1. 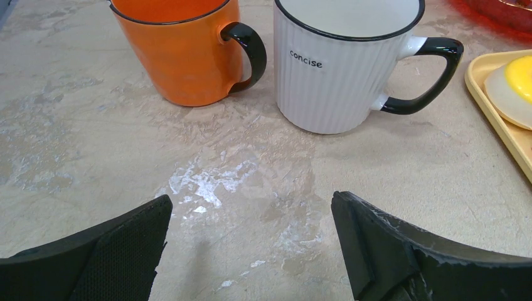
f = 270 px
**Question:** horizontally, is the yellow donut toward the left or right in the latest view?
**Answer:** right

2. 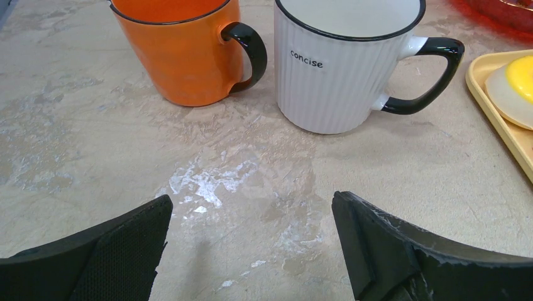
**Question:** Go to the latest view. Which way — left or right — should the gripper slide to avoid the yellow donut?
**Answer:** left

